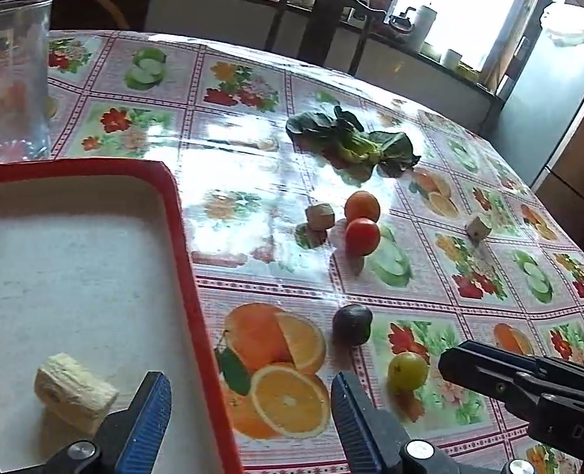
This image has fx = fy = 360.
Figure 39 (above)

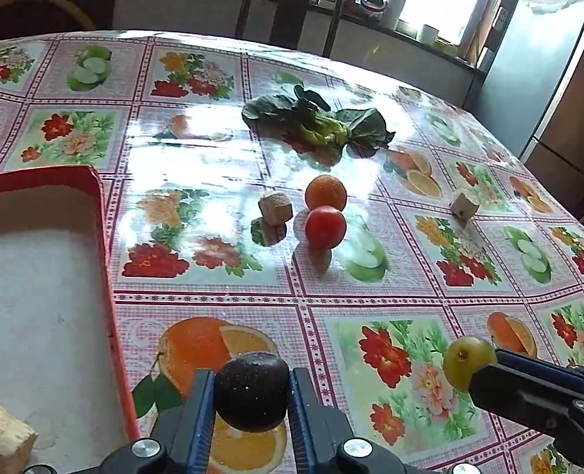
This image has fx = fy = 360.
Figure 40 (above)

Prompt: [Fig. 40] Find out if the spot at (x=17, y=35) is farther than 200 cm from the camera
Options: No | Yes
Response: No

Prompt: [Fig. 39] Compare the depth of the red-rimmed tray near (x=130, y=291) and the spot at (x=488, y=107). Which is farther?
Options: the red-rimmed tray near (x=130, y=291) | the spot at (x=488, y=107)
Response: the spot at (x=488, y=107)

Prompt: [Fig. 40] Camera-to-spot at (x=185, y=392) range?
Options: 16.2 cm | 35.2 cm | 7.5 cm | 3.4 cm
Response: 16.2 cm

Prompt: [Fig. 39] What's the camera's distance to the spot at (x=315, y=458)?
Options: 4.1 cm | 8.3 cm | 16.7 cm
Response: 16.7 cm

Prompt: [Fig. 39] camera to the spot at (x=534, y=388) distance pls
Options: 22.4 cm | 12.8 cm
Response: 12.8 cm

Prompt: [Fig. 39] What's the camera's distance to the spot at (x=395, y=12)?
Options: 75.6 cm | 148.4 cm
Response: 148.4 cm

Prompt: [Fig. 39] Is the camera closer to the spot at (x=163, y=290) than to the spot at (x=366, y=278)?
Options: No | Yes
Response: Yes

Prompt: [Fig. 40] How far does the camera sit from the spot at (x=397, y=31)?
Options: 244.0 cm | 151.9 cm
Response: 151.9 cm

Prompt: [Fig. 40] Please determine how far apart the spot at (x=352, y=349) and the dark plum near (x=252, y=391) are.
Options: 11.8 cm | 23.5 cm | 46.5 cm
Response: 11.8 cm

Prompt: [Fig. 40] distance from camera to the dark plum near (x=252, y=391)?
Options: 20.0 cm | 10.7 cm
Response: 10.7 cm

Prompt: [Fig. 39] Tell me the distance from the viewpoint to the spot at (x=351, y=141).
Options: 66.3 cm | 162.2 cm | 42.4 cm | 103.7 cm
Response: 42.4 cm

